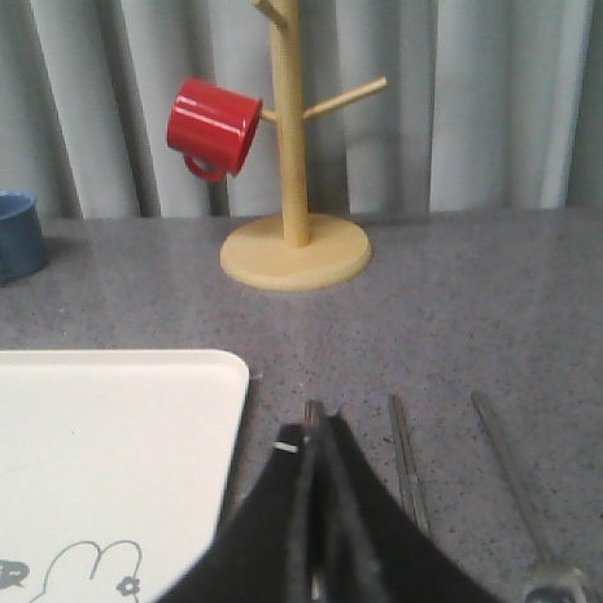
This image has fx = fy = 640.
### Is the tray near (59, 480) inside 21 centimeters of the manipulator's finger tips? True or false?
false

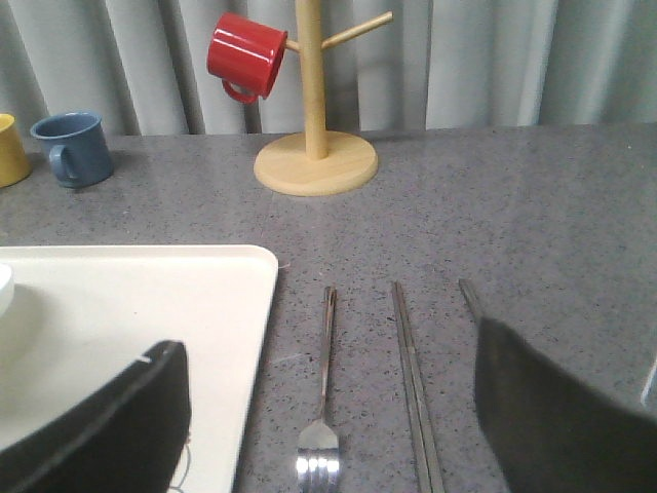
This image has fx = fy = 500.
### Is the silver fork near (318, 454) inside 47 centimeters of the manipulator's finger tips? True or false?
true

